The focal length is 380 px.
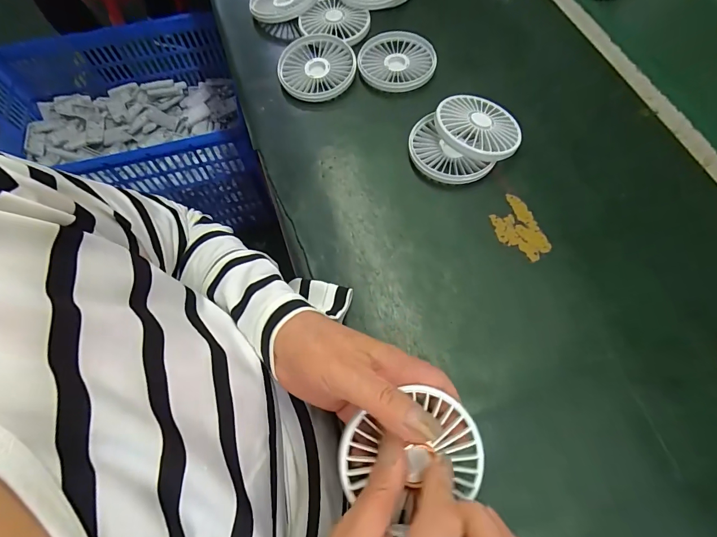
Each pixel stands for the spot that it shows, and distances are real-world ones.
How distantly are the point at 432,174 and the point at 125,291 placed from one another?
27.9 cm

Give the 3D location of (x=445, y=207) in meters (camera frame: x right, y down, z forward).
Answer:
(0.085, -0.059, 0.368)

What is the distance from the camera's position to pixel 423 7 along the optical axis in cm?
51.5

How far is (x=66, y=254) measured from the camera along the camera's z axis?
190 mm

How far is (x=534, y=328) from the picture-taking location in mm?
308

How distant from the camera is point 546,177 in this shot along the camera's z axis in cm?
37.4

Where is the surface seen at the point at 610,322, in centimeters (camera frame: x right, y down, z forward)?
(21.1, 4.5, 31.6)

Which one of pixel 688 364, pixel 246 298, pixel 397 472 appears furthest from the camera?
pixel 688 364

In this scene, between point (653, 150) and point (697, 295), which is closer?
point (697, 295)

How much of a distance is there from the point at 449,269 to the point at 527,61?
1.125 ft

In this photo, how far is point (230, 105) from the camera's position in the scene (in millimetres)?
1062

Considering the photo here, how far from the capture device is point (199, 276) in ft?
0.974

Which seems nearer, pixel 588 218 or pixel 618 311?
pixel 618 311

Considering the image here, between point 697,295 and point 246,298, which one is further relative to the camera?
point 697,295

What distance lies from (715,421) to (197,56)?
1.241 metres

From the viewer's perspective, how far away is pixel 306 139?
0.401 m

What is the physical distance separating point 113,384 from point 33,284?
59 millimetres

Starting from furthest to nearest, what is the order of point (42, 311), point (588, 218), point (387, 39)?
1. point (387, 39)
2. point (588, 218)
3. point (42, 311)

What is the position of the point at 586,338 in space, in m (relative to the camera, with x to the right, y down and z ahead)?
(0.187, 0.057, 0.307)

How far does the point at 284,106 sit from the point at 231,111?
749 mm

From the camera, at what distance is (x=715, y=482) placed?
26.2cm

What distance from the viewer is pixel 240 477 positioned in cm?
21.4

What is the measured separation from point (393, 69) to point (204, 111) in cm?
83.3
